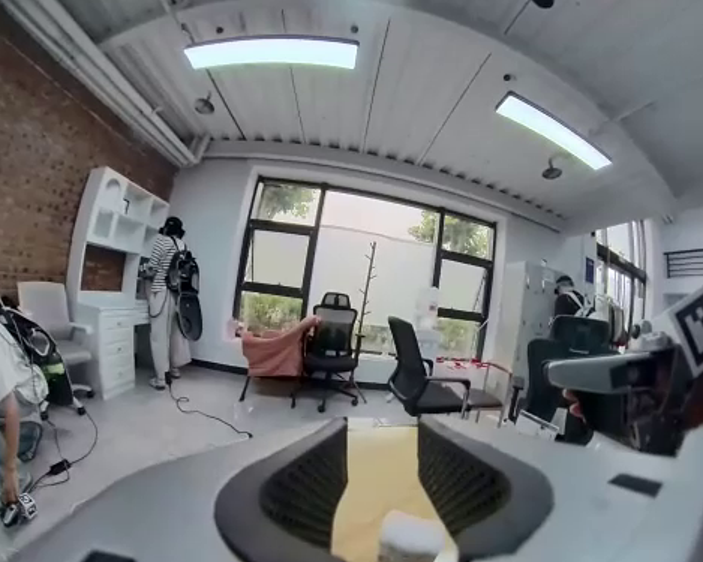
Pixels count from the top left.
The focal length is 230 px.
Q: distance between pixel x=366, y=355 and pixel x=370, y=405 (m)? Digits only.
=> 0.73
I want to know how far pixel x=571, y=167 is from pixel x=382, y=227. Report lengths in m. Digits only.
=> 2.52
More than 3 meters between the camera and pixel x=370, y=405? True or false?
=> false
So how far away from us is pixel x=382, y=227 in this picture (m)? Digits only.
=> 3.12
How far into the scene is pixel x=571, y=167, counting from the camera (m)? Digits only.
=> 1.81
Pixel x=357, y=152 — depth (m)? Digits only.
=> 2.78
